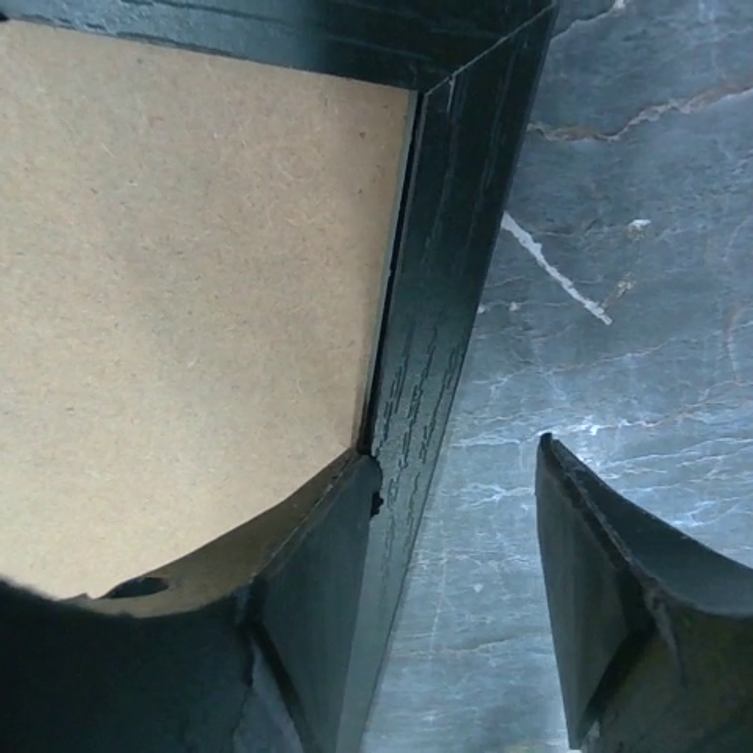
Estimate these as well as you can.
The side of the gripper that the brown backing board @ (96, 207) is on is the left.
